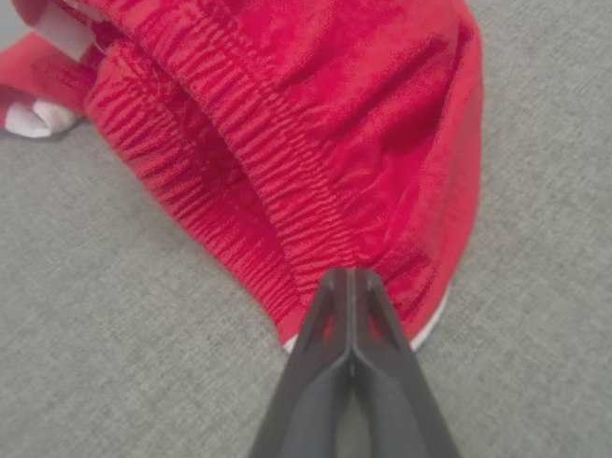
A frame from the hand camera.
Depth of the spot at (516, 142) from the viewer? In centimetres, please. Answer: 13.2 centimeters.
From this vantage point, how far off is the spot at (483, 413)? In centimetres, please. Answer: 8.9 centimeters.
If you measured straight from the spot at (516, 142) to the spot at (503, 439) with a ruler, what would you get? In centimetres, please. Answer: 8.6 centimeters.
